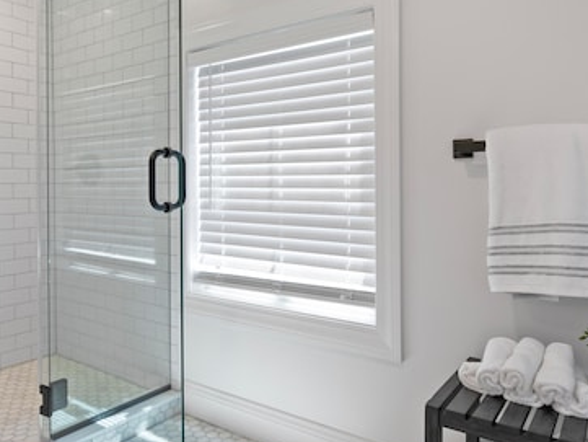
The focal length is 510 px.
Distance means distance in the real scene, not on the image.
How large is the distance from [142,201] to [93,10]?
79 centimetres

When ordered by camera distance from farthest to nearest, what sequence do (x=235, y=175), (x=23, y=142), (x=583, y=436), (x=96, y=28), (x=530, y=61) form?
(x=23, y=142) > (x=235, y=175) > (x=96, y=28) > (x=530, y=61) > (x=583, y=436)

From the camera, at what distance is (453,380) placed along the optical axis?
1.54 m

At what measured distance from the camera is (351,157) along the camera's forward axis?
197 centimetres

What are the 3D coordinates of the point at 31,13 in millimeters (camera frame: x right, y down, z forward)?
(-1658, -1312, 3130)

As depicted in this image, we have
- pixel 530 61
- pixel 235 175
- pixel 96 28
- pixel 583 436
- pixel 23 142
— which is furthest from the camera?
pixel 23 142

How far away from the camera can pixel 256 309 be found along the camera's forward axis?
7.34ft

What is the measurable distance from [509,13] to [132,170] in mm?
1434

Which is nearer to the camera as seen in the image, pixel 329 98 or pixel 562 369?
pixel 562 369

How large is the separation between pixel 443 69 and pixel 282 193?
33.0 inches

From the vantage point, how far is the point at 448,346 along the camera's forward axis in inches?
69.2

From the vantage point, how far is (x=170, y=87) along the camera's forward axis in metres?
1.91

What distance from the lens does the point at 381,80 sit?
1809 mm

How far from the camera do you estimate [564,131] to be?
4.61 feet

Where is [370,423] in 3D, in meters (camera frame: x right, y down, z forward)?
(0.29, 0.75, 1.96)

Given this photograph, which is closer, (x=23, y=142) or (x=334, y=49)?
(x=334, y=49)

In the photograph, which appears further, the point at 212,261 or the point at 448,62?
the point at 212,261

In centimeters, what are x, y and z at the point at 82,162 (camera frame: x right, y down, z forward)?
(-86, -24, 204)

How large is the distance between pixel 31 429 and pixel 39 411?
83 mm

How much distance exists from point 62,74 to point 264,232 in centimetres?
107

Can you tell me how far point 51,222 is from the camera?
215 cm

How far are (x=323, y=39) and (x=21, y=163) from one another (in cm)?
221

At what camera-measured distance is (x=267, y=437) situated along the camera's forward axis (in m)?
2.24
